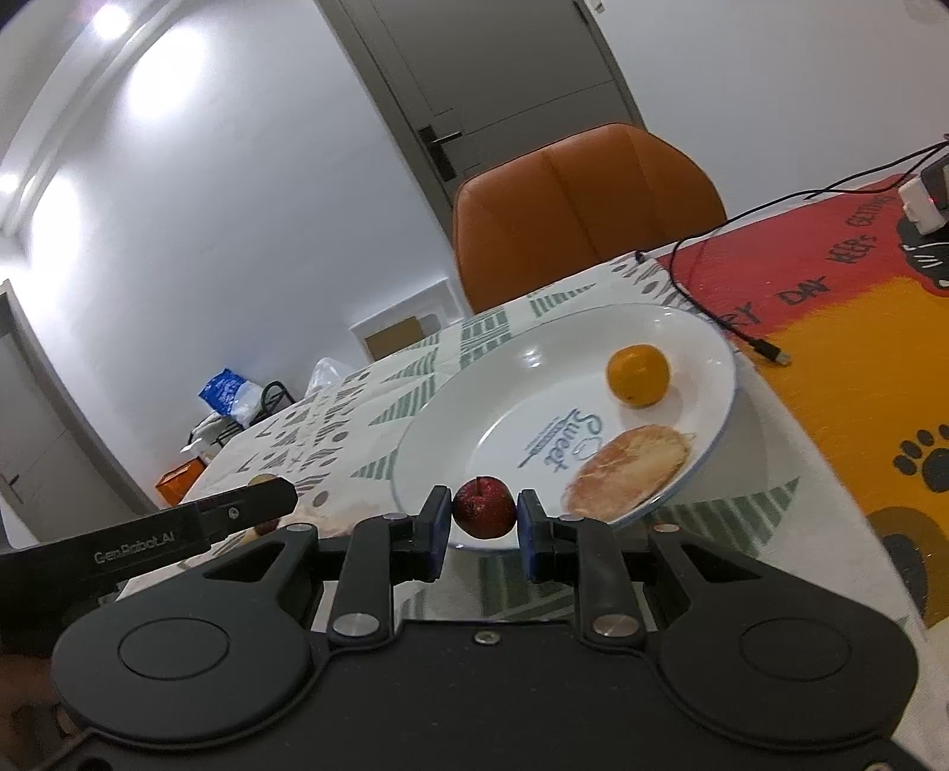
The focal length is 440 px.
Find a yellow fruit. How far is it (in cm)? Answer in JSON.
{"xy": [637, 370], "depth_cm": 23.2}
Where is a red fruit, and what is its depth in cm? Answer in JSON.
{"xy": [482, 507], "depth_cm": 12.5}
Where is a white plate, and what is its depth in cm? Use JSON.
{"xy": [486, 421], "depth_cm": 30.3}
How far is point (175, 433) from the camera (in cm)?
204.3
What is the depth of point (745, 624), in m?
0.05
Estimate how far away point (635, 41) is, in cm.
109.2
